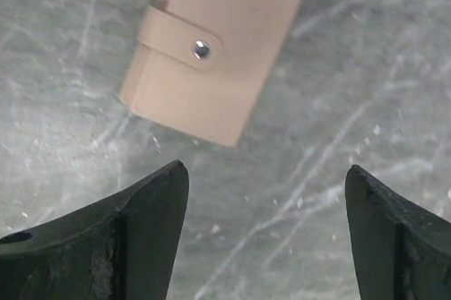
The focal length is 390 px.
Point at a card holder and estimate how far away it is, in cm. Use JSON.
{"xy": [220, 15], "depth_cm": 22.7}
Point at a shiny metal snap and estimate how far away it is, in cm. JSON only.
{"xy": [202, 51], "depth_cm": 22.9}
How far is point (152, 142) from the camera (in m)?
0.26
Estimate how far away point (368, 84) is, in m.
0.29
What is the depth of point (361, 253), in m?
0.12
